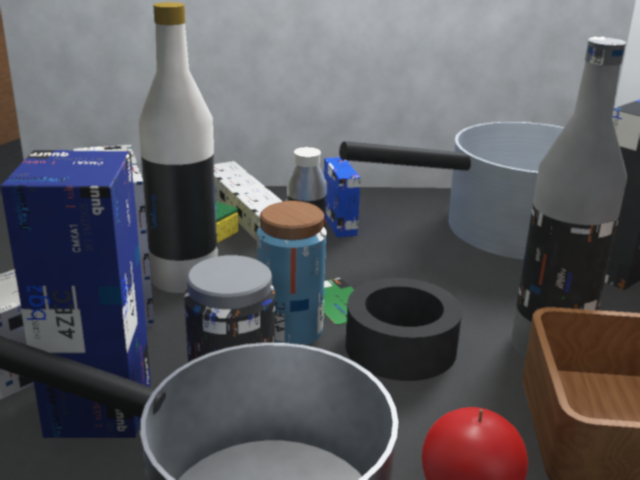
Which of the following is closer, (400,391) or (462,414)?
(462,414)

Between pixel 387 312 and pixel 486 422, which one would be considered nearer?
pixel 486 422

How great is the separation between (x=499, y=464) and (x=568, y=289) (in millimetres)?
227

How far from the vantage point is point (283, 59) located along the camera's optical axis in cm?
127.3

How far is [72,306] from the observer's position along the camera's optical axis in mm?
568

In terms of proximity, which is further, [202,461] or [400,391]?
[400,391]

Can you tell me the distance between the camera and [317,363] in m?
0.583

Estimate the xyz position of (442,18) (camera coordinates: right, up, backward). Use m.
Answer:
(0.201, 0.364, -1.253)

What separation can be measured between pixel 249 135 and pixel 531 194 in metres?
0.586

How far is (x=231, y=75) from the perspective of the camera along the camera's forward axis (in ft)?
4.204

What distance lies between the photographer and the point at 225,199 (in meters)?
1.034

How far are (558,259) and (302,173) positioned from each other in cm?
31.9

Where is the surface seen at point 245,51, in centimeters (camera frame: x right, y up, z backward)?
(-12.4, 31.3, -126.5)

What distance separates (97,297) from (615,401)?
0.456 meters

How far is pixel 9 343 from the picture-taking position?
1.773ft

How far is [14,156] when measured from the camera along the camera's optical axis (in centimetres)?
384.9

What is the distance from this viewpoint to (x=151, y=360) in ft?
2.373
